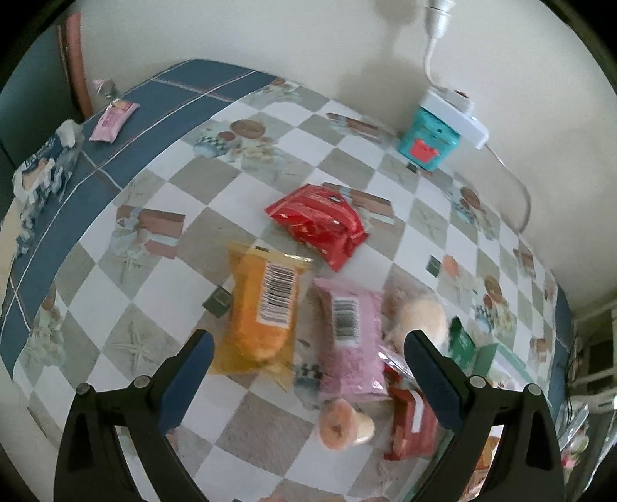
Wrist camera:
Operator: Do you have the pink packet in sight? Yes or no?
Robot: Yes
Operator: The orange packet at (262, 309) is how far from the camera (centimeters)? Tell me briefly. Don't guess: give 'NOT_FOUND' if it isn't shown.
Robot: The orange packet at (262, 309) has a depth from the camera of 15.9 centimeters.
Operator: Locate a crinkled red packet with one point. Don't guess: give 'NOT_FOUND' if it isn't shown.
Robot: (320, 224)
